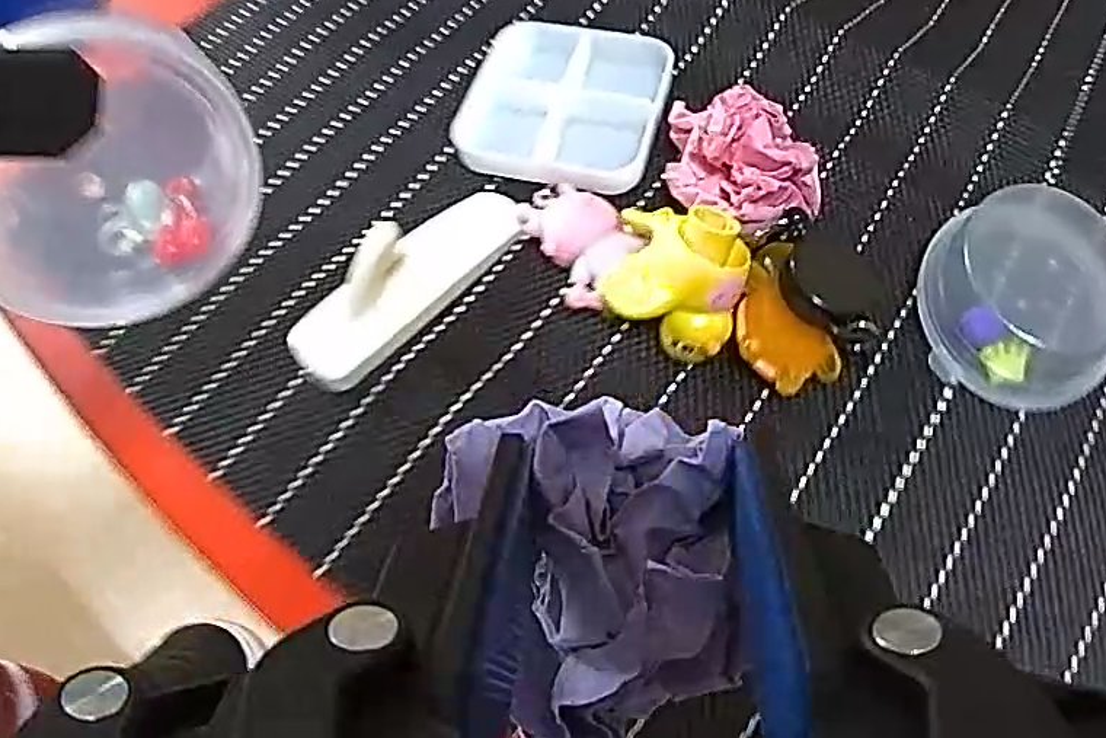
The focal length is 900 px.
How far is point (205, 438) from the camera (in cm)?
21.4
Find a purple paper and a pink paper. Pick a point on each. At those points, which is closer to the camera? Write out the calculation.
Purple paper: at (638, 629), depth ≈ 11.4 cm
Pink paper: at (742, 162), depth ≈ 23.2 cm
Comparison: 11.4 < 23.2
Answer: purple paper
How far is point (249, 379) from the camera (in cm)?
22.5
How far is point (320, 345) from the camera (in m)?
0.22
